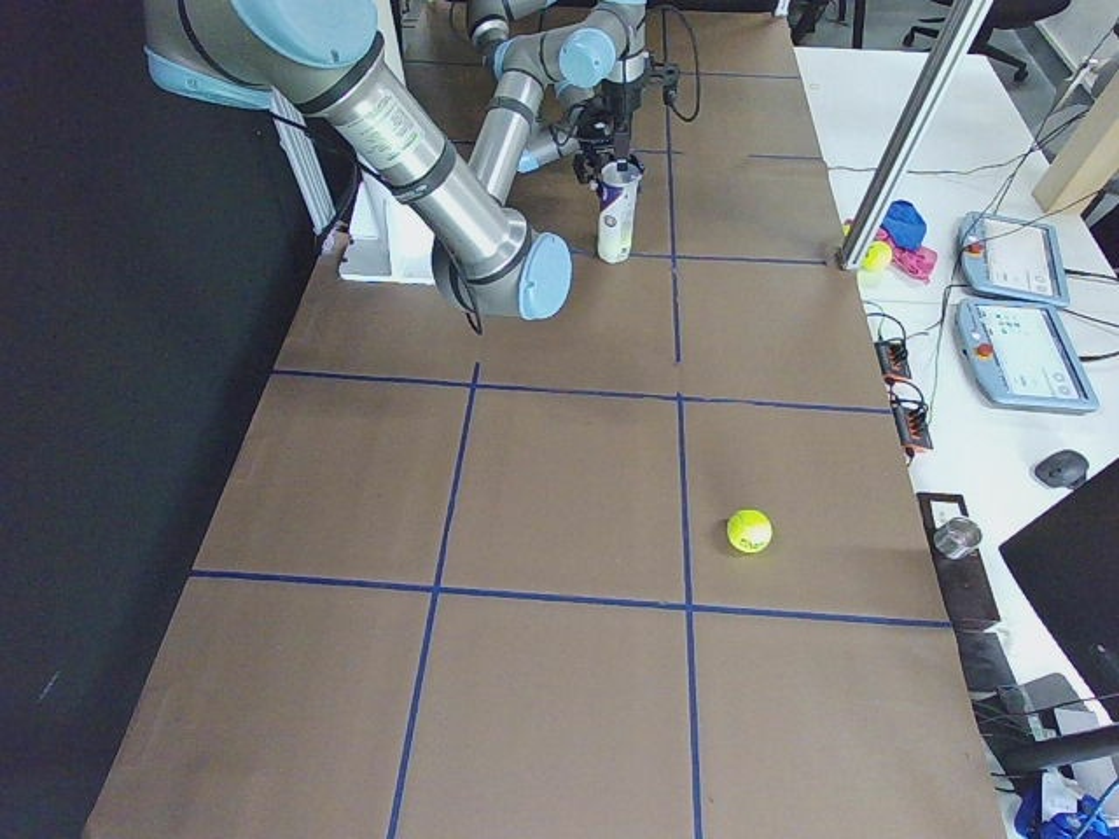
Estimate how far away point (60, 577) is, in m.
0.880
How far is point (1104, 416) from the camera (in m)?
1.340
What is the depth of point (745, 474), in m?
1.144
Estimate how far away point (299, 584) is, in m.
1.025
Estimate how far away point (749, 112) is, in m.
1.799
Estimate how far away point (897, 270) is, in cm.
157.6
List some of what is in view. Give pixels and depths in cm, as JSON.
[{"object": "white tennis ball can", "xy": [618, 182], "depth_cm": 132.2}, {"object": "blue cloth", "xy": [903, 221], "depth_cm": 167.1}, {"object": "pink cloth", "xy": [920, 263], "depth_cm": 157.3}, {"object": "aluminium frame post", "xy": [953, 39], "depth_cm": 102.9}, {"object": "black computer monitor", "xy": [1067, 560], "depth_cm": 88.4}, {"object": "Wilson tennis ball", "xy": [749, 530], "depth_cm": 101.9}]
